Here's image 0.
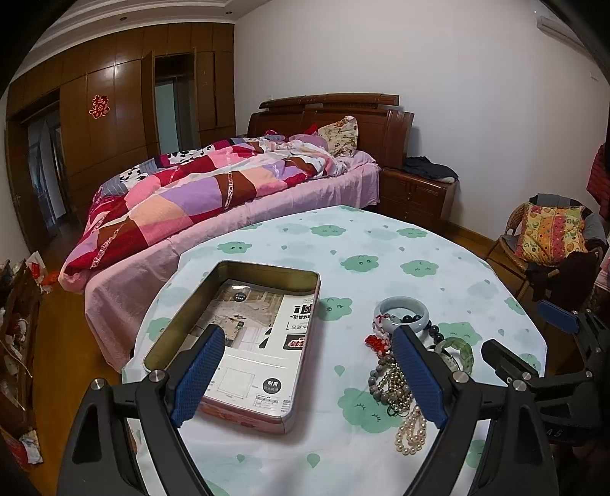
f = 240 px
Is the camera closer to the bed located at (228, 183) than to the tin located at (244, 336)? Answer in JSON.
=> {"estimate": false}
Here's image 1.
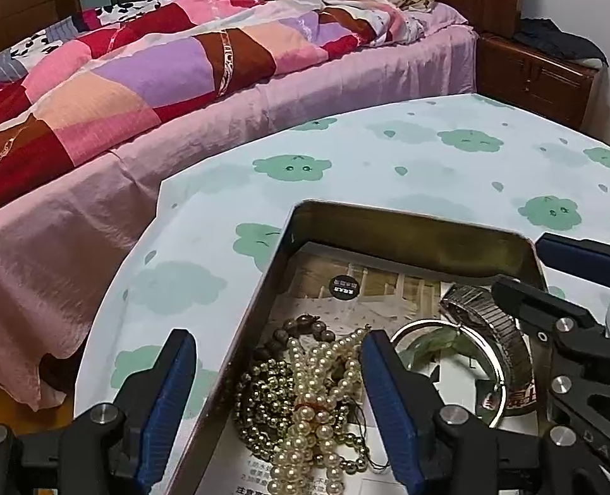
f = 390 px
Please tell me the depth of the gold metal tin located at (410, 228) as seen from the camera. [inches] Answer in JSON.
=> {"estimate_in": 9.2}
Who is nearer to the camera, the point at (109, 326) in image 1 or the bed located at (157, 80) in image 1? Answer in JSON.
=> {"estimate": "point at (109, 326) in image 1"}
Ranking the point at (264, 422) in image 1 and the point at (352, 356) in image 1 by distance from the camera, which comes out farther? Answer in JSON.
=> {"estimate": "point at (352, 356) in image 1"}
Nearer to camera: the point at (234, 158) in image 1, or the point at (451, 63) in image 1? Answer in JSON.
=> {"estimate": "point at (234, 158) in image 1"}
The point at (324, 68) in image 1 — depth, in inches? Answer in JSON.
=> {"estimate_in": 39.8}
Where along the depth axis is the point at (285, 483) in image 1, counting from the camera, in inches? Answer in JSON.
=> {"estimate_in": 5.5}
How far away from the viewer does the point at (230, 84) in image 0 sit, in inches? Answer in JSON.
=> {"estimate_in": 107.7}
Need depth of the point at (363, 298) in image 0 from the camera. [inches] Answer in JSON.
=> {"estimate_in": 13.2}
